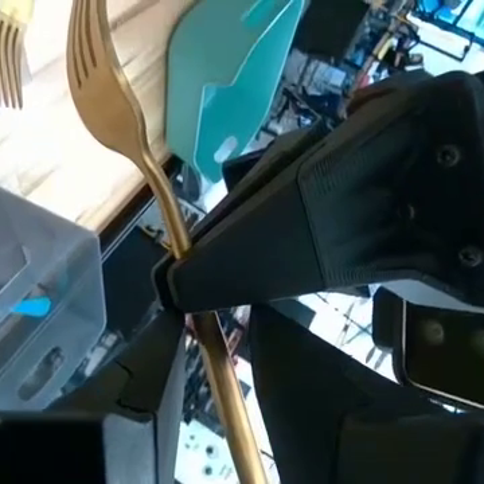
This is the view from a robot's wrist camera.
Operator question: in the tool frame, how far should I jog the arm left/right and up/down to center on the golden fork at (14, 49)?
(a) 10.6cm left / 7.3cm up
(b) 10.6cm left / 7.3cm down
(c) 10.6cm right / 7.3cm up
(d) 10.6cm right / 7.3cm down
a

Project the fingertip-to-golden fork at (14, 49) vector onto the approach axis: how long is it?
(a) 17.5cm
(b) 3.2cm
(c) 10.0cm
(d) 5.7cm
a

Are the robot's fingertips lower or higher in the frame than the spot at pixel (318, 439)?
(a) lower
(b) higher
b

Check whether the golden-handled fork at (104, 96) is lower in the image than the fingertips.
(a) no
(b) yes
a

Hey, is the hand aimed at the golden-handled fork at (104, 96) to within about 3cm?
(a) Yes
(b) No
b

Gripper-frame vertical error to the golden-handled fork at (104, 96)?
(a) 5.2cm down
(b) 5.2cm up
b

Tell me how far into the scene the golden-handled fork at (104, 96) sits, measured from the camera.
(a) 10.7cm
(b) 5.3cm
a

